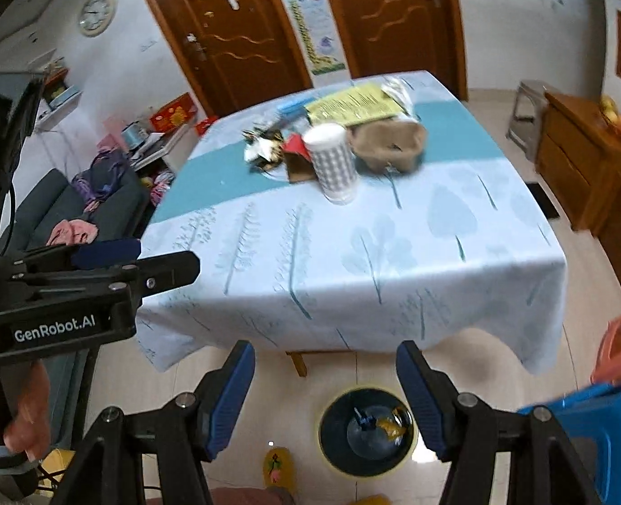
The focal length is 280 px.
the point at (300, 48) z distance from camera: 159.1 cm.
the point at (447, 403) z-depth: 7.0 cm.
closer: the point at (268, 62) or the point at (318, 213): The point at (318, 213).
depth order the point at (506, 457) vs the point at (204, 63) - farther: The point at (204, 63).
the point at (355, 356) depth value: 85.8 cm.
